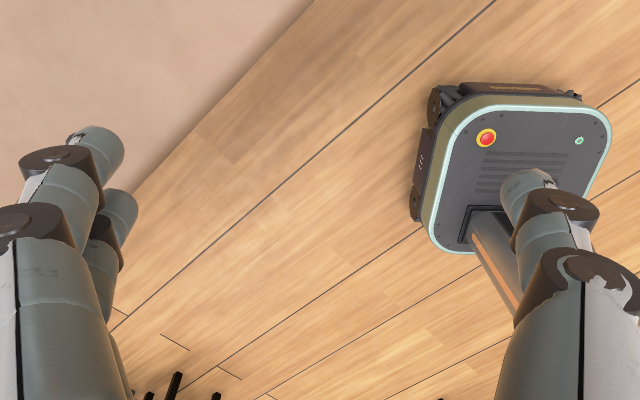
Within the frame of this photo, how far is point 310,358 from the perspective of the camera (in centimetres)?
173.4

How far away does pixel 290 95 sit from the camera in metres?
1.087

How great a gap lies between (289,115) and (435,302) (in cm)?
101.0

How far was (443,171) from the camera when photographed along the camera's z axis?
94.8cm

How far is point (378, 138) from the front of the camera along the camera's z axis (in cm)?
116.2

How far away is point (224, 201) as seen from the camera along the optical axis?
127.4 centimetres

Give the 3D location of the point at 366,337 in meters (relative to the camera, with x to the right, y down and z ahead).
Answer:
(0.213, 0.629, 1.662)

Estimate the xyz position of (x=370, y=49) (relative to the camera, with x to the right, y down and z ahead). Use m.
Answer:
(0.142, -0.424, 1.024)

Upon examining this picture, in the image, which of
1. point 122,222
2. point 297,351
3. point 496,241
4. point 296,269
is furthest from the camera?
point 297,351

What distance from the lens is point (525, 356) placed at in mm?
64

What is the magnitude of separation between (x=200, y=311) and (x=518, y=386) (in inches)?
65.17

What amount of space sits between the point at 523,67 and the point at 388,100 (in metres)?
0.396

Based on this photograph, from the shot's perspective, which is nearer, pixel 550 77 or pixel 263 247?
pixel 550 77

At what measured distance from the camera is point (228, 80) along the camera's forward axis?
30.0 centimetres

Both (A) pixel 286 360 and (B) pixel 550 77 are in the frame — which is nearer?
(B) pixel 550 77

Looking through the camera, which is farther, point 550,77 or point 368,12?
point 550,77

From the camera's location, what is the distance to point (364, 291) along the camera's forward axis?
1.511 meters

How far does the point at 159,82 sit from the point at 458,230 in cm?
93.6

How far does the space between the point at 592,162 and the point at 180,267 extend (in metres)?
1.393

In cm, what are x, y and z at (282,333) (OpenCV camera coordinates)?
(-16.9, 60.2, 163.8)

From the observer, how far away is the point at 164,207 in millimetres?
1283

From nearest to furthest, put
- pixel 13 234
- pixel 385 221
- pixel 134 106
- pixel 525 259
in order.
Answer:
pixel 13 234 < pixel 525 259 < pixel 134 106 < pixel 385 221

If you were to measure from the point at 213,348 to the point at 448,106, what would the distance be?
1443 millimetres
